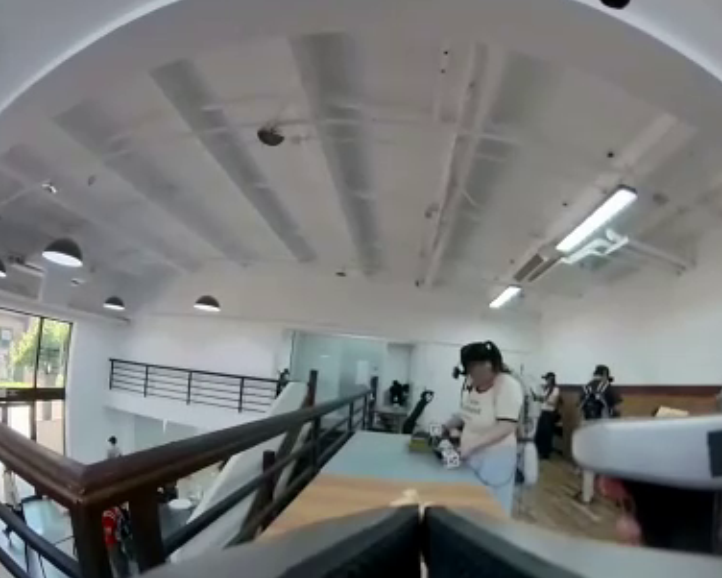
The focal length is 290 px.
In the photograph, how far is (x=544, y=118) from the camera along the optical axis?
2161mm

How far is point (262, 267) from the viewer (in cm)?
711.9

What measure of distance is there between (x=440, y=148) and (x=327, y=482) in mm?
3199

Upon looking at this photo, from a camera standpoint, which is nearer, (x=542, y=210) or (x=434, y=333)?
(x=542, y=210)

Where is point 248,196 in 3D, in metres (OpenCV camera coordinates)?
(-1.667, -1.396, 4.388)

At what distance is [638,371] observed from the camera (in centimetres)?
286.3

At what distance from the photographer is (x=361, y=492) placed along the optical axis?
971 mm

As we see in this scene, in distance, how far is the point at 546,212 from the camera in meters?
3.287

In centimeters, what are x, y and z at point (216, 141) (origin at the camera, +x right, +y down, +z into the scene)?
(-176.7, -183.4, 343.8)

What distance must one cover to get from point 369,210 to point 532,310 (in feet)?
14.780

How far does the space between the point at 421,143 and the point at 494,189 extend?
101.0 centimetres

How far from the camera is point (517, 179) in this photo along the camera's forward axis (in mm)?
2987

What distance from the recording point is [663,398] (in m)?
2.301

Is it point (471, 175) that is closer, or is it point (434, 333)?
point (471, 175)

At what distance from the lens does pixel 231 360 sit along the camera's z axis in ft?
22.110

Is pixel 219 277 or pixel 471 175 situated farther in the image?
pixel 219 277

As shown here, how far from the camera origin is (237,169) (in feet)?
13.002

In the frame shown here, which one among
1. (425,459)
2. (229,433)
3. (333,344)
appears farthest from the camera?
(333,344)

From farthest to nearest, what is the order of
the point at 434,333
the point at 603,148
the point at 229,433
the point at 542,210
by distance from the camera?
the point at 434,333, the point at 542,210, the point at 603,148, the point at 229,433

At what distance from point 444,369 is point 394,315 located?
1.684 meters

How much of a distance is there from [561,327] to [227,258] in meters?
7.143

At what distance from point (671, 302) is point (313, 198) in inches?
208.77

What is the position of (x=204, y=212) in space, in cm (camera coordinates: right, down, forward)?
(-273.7, -141.5, 507.0)
